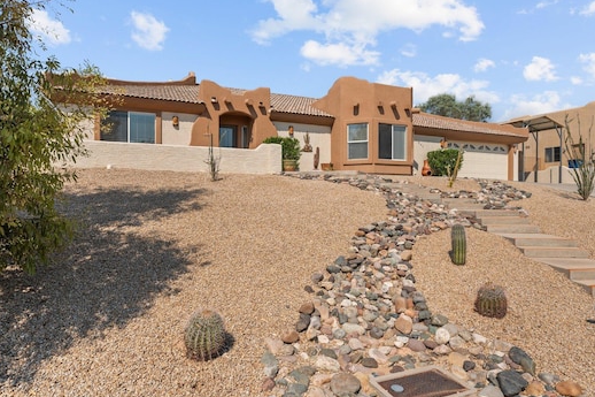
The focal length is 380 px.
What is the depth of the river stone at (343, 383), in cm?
430.9
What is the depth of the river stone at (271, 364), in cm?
460.5
